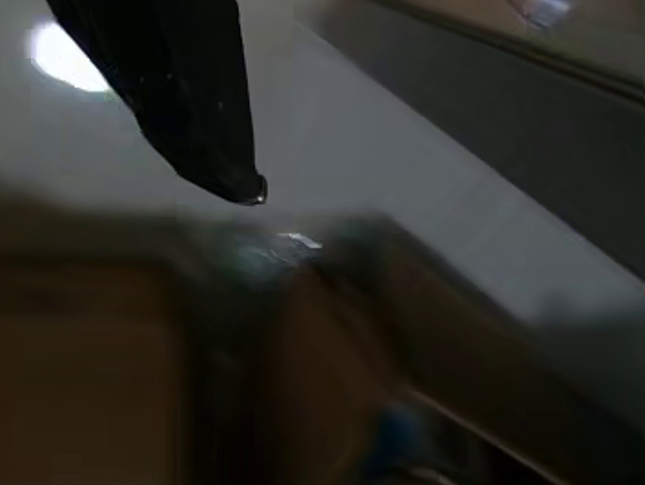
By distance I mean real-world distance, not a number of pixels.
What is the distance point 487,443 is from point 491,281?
10.46 inches

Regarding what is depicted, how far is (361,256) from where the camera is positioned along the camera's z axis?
1011 mm

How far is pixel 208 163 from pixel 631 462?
0.95 metres

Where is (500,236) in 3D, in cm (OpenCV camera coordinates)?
(25.2, -0.9, 102.4)

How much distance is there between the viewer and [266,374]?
93.3 centimetres

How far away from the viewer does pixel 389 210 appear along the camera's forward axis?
0.97m

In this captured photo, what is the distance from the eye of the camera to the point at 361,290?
0.94 m

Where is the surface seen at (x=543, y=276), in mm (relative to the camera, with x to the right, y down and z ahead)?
(332, 50, 1074)

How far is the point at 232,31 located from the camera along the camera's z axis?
97 millimetres

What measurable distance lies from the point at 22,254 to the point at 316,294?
0.37 metres

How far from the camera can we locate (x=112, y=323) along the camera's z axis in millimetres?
858

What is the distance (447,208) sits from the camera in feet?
3.24

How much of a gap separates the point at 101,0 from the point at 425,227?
3.091 ft

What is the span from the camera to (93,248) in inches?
37.35

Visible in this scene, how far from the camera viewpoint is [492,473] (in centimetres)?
89.9

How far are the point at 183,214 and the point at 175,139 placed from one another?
852 millimetres

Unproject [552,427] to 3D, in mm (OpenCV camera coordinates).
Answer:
(296, 237, 915)
